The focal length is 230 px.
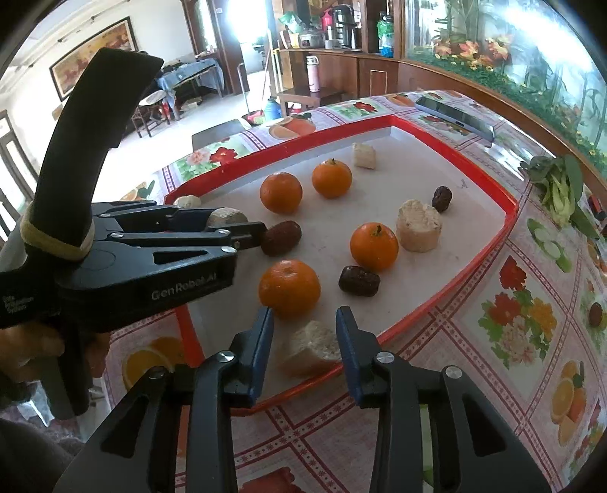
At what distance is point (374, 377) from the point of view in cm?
6.9

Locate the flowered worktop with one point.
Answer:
(511,322)

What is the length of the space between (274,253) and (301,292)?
5.0cm

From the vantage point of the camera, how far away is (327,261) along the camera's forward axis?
0.17 metres

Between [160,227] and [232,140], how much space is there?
192 millimetres

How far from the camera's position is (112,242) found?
0.252ft

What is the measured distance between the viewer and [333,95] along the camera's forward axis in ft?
3.88

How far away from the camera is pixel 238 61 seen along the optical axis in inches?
97.47

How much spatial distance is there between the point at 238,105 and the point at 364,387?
316.2 centimetres

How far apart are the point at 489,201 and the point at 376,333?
0.615 ft

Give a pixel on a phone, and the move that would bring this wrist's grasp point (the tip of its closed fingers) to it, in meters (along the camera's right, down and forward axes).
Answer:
(454,114), offset (0.286, -0.297, 0.181)

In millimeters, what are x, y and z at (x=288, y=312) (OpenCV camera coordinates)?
(-8, 35, 133)

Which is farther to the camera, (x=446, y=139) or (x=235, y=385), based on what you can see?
(x=446, y=139)

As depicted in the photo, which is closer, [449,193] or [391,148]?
[449,193]

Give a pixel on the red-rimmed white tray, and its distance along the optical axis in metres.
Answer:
(473, 262), 0.123 metres

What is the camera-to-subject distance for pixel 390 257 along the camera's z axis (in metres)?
0.15

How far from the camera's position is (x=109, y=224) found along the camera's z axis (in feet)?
0.31

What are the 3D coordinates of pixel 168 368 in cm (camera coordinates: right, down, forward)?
(-9.2, 7.9, 12.8)

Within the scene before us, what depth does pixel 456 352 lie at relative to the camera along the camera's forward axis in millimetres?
119

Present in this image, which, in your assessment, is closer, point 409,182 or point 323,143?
point 409,182
